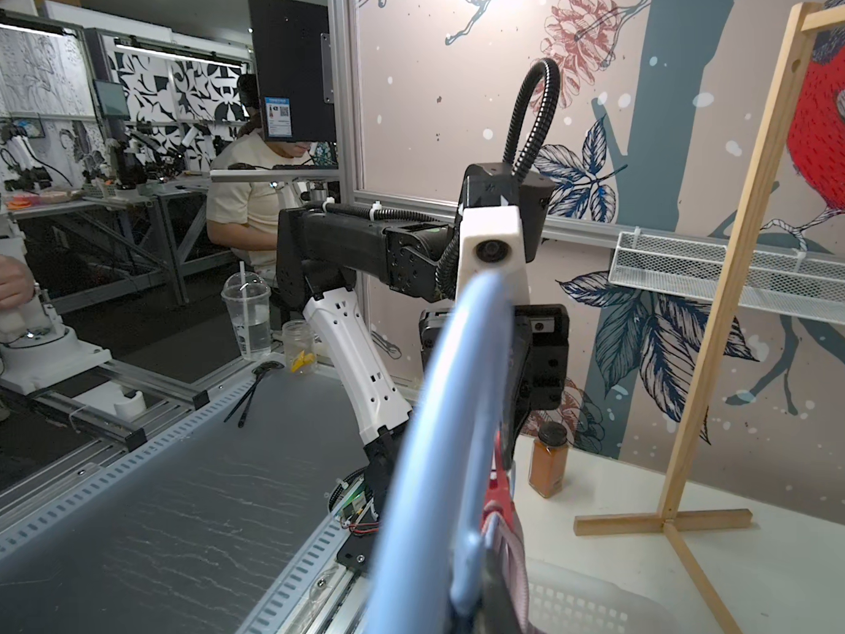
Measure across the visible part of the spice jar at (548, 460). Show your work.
Physical span ≈ 11.2 cm
Edges: (543, 495), (555, 422)
Apparent span = √((555 - 543)² + (495 - 422)²) = 74 px
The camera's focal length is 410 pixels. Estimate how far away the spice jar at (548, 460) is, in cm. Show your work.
Distance = focal length · physical span / apparent span = 410 · 11.2 / 74 = 62.1 cm
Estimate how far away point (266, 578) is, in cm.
51.5
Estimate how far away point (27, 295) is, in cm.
73.1
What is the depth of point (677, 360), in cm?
70.6
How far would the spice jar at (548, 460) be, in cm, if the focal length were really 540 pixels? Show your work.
Distance = focal length · physical span / apparent span = 540 · 11.2 / 74 = 81.7 cm
